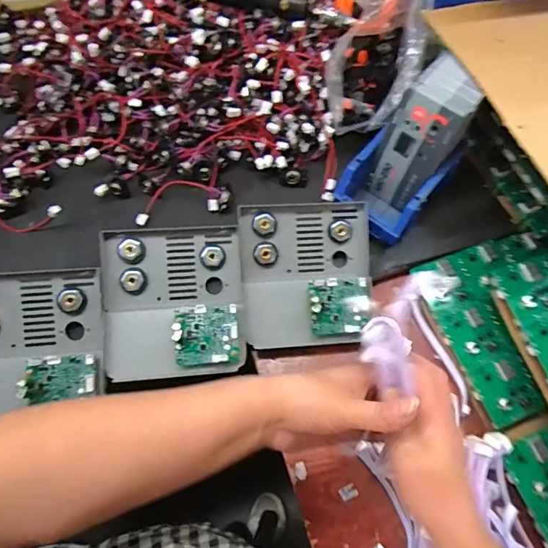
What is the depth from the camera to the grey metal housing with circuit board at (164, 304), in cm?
50.2
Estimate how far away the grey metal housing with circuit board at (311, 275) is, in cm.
52.5
